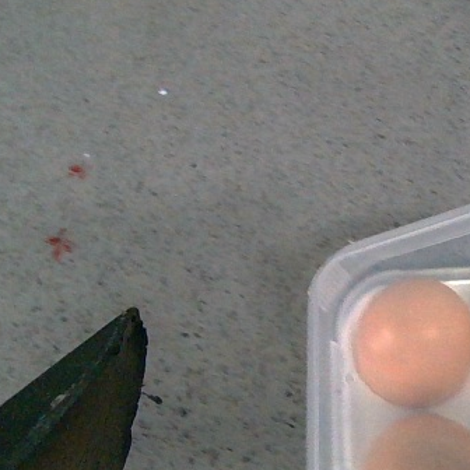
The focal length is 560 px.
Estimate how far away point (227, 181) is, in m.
0.290
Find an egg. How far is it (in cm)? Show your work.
Position in the image: (414, 344)
Opposite edges: (387, 398), (444, 284)
Size in the image = √((444 − 387)² + (398 − 284)²) = 127 px
Actual size ≈ 4.0 cm
Depth = focal length × actual size ÷ size in the image = 560 × 4.0 ÷ 127 = 17.6 cm
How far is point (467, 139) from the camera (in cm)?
29.3
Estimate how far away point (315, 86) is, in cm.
32.6
